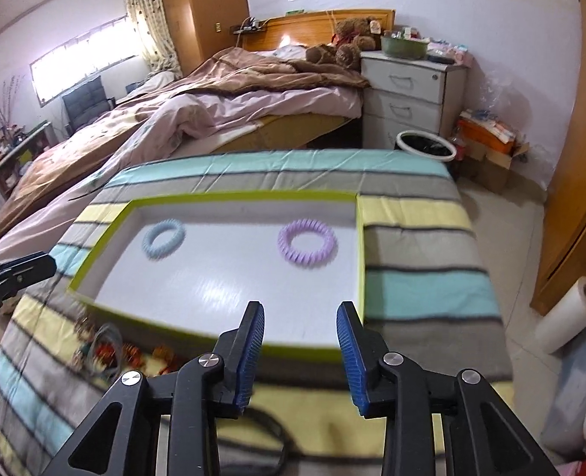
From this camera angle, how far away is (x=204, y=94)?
81.3cm

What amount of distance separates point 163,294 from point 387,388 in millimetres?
216

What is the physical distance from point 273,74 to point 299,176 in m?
1.044

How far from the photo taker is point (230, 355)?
78 millimetres

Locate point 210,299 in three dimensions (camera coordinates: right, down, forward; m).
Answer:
(-0.071, 0.052, 0.214)

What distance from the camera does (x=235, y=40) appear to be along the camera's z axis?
1.867 metres

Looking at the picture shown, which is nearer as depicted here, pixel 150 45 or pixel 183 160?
pixel 183 160

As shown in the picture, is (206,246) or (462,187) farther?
(462,187)

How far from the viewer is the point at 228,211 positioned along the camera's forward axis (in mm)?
283

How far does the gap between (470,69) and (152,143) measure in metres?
1.453

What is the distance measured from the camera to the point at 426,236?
23.5 centimetres

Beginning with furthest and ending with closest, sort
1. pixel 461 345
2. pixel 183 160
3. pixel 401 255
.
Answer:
pixel 183 160
pixel 401 255
pixel 461 345

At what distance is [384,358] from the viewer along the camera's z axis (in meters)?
0.074

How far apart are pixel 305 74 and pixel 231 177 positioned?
0.927m

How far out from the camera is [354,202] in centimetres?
24.7

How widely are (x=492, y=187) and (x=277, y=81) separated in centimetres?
114.7

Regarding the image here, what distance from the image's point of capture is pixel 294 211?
26.6 cm

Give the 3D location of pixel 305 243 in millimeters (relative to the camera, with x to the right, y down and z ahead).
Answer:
(11, 5, 247)

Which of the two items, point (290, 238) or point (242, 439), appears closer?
point (242, 439)

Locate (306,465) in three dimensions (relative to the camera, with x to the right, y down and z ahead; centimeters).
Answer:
(0.8, 13.9, 11.7)

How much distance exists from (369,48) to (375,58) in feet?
0.522

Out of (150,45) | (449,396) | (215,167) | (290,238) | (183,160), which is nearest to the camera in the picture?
(449,396)

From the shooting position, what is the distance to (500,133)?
2.880 feet
